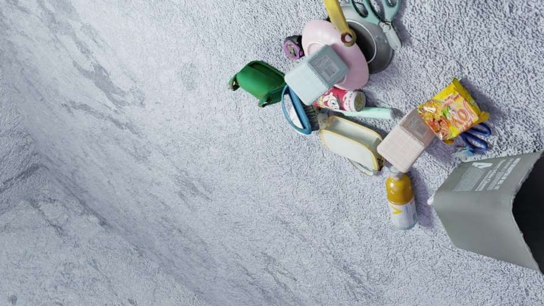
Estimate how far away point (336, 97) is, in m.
1.28
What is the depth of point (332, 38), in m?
1.20
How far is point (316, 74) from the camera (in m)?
1.13
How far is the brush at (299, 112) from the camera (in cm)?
134.5
